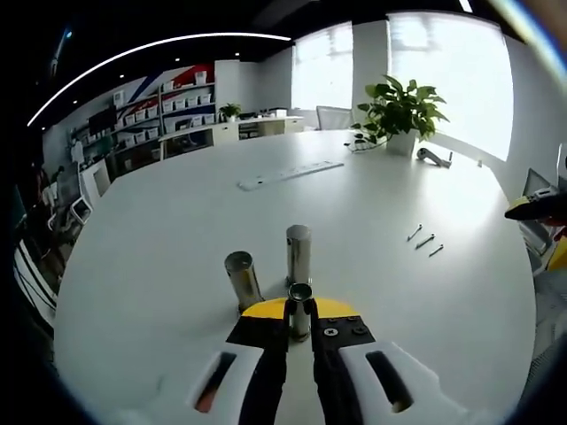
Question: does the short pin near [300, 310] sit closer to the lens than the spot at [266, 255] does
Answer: yes

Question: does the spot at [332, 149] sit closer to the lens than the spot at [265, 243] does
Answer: no

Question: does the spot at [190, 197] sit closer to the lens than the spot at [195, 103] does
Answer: yes

